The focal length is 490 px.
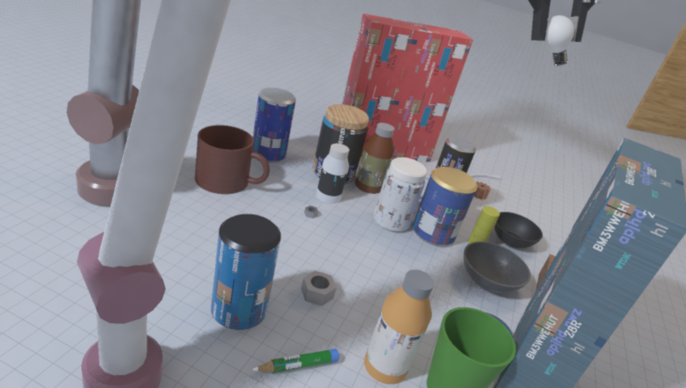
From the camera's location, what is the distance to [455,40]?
2.957 ft

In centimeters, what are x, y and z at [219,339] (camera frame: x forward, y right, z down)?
(54.2, -13.7, 16.2)

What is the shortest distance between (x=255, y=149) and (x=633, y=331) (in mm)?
671

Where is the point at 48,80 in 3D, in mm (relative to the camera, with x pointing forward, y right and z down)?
(981, -590, -228)

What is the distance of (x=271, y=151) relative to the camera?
0.88m

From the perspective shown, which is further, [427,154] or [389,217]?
[427,154]

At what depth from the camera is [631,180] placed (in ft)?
1.42

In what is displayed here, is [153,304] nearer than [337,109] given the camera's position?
Yes

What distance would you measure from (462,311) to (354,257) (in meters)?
0.21

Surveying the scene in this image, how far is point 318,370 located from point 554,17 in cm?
43.8

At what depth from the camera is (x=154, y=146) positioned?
34.1 cm

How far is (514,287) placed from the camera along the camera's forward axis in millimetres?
684

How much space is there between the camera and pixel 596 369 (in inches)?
24.83

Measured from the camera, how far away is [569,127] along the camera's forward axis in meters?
1.46

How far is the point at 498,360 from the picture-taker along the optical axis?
0.52 m

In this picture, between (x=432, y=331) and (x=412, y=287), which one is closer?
(x=412, y=287)

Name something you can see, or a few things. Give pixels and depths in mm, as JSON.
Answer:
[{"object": "nut", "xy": [320, 283], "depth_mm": 643}, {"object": "jar", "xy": [344, 132], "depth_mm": 822}, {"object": "bowl", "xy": [495, 267], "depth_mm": 762}, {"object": "box", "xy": [406, 80], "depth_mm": 924}]

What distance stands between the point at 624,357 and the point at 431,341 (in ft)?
0.91
